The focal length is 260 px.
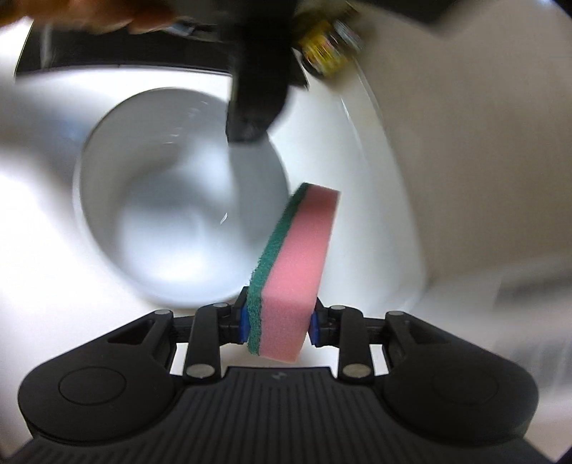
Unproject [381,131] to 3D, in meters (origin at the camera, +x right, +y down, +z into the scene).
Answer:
(0.178, -0.168, 0.413)

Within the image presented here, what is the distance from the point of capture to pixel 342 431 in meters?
0.04

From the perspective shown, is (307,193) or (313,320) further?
(307,193)

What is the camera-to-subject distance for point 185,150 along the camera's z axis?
224mm

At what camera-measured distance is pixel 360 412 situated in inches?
1.67

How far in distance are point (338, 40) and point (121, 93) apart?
0.34 meters

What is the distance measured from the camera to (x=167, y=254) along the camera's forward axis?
21.5 centimetres

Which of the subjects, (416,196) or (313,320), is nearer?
(313,320)

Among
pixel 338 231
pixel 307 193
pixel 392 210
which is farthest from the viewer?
pixel 392 210

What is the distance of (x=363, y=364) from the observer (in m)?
0.06

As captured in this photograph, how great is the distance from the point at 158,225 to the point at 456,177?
40.6cm

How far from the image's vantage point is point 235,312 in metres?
0.10

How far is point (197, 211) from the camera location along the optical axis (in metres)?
0.24

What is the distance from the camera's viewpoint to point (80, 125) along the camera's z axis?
7.52 inches

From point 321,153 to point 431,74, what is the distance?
0.772 feet

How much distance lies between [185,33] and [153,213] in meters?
0.25

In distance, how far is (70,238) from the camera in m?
0.17

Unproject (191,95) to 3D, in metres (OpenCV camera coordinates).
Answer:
(-0.070, -0.109, 0.188)

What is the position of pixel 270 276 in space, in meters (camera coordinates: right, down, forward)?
(-0.003, 0.020, 0.112)

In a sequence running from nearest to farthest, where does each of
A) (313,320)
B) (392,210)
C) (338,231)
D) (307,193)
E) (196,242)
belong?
(313,320) → (307,193) → (196,242) → (338,231) → (392,210)

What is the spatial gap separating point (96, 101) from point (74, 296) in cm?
19.1

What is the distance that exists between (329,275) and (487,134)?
0.32 meters

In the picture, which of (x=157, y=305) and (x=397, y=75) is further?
(x=397, y=75)
